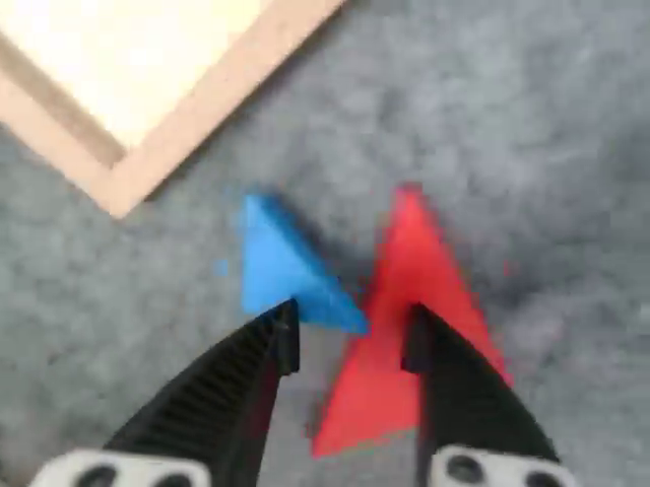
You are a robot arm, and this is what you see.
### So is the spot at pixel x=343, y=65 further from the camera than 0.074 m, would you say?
yes

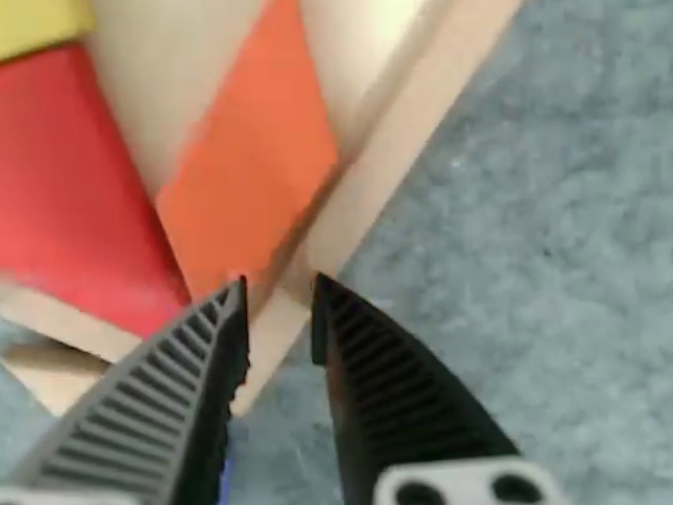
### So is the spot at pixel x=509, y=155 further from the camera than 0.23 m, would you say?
no

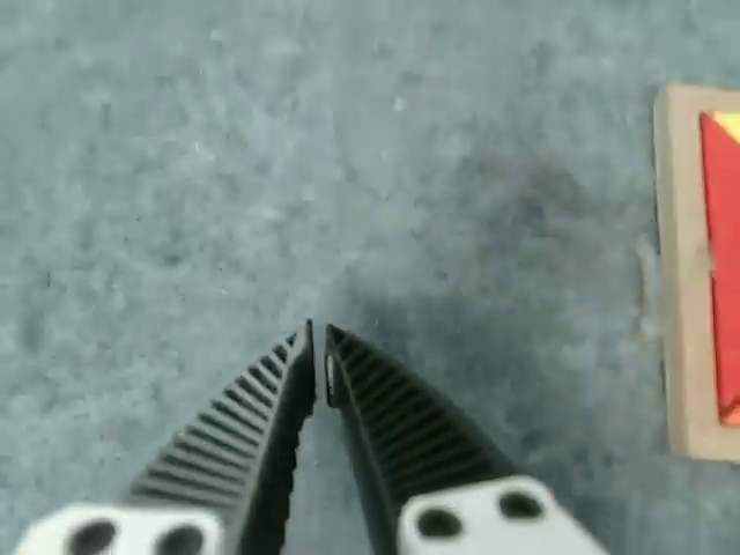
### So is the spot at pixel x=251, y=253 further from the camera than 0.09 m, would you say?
yes

